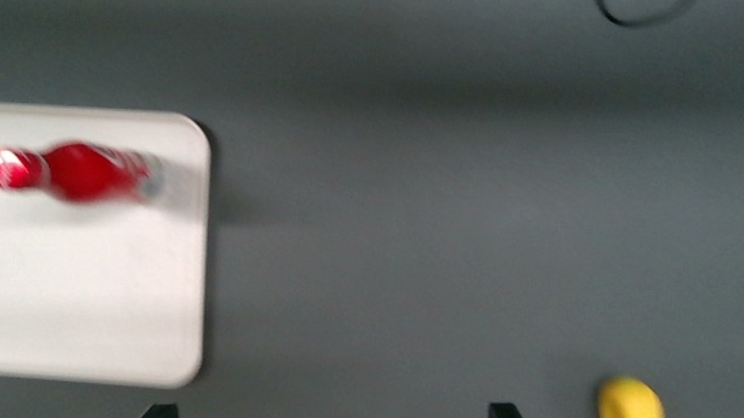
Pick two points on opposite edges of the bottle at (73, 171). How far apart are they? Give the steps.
True size ≈ 4.5 cm
Opposite edges: (73, 141), (73, 201)
Size in the image = 201 − 141 = 60 px
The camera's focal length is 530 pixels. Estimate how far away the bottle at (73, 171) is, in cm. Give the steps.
Depth = focal length × true size / size in the image = 530 × 4.5 / 60 = 39.8 cm
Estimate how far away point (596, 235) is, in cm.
51.0
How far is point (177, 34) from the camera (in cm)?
49.9
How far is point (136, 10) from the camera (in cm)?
49.7
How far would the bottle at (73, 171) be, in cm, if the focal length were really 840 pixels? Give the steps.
Depth = focal length × true size / size in the image = 840 × 4.5 / 60 = 63.0 cm
